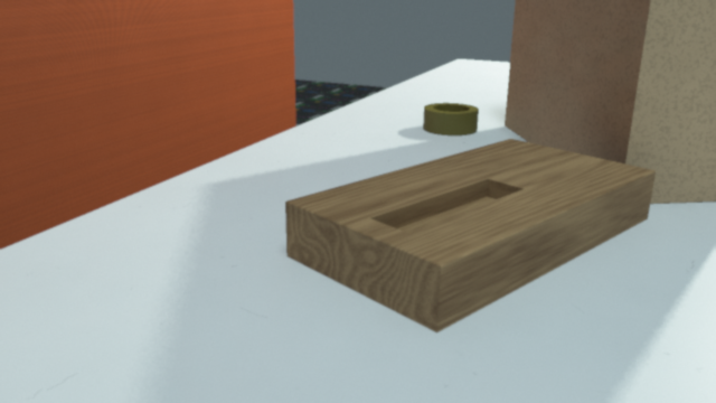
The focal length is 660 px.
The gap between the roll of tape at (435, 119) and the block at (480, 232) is 12.3 centimetres.
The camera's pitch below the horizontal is 20°.
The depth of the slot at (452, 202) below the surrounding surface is 1.0 centimetres.
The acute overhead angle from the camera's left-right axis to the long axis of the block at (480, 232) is 43°.
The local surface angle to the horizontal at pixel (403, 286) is 90°.
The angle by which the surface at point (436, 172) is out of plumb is 90°.
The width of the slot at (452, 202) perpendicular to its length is 2.2 centimetres.
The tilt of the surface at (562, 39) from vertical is 0°.
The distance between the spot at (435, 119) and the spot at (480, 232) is 29.1 centimetres.
